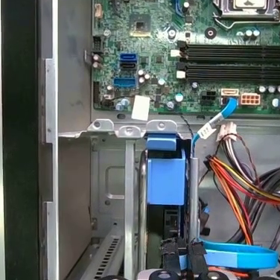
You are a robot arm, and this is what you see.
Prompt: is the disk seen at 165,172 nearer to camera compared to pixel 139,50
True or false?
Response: true

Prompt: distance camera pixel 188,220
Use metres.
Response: approx. 0.179 metres

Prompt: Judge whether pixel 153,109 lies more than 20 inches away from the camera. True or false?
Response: false

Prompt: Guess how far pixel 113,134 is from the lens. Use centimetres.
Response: approx. 18.6 centimetres

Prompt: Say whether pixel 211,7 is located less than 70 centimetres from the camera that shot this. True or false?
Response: true

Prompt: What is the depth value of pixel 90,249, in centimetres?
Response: approx. 30.4 centimetres

